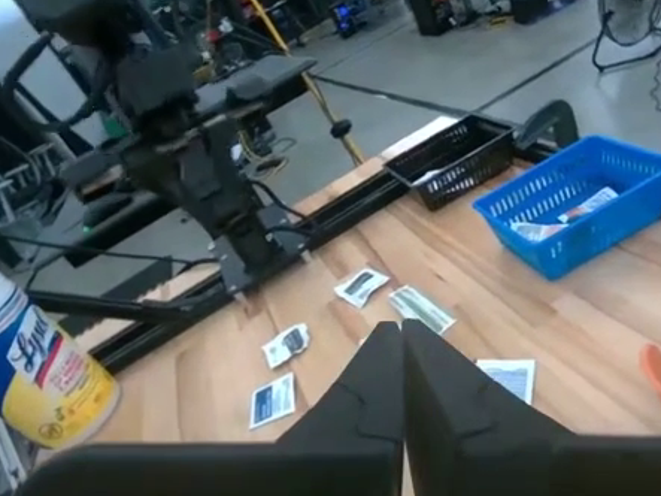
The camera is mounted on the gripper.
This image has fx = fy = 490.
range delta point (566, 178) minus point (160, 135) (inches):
3.6
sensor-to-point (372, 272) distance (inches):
22.8
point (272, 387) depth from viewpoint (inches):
19.6
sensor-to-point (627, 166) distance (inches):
18.1
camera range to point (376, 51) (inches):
207.4
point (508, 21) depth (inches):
163.9
